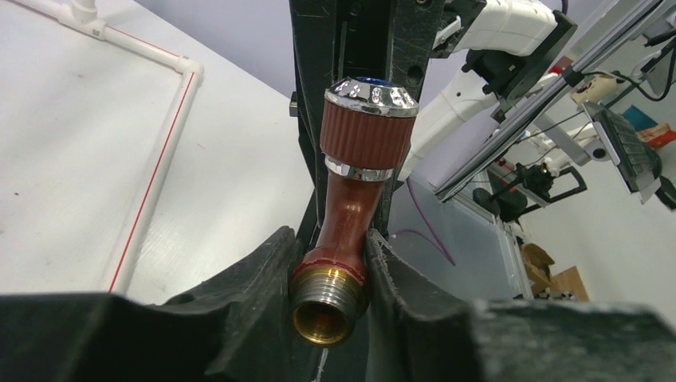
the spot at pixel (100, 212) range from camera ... 429 mm
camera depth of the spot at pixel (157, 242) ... 445 mm
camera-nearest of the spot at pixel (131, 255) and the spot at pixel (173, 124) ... the spot at pixel (131, 255)
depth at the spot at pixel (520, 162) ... 1489 mm
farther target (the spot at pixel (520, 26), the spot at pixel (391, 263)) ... the spot at pixel (520, 26)
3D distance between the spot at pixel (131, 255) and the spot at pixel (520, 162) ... 1504 mm
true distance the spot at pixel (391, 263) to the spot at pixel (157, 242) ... 424 mm
